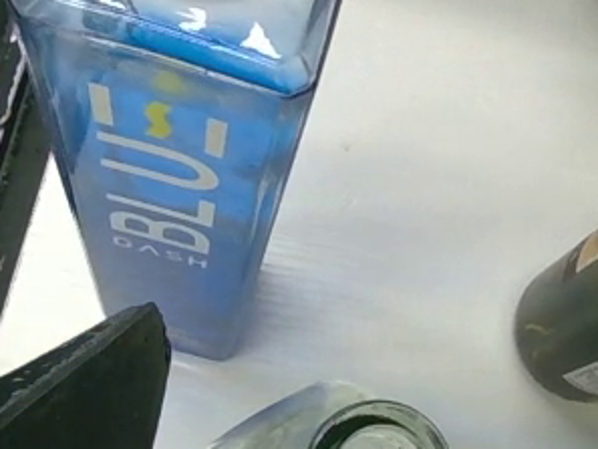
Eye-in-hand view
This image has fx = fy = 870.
Q: From this vantage point, how far off is point (274, 117)?
A: 18.2 cm
Q: Judge whether point (476, 150) lies more than 25 cm away from the camera. Write 1 for yes and 0 for no.
A: 1
Q: Need to know the nearer one: point (280, 174) or point (238, 99).
A: Point (238, 99)
Q: Point (268, 202) to point (238, 99), how far?
A: 5.2 cm
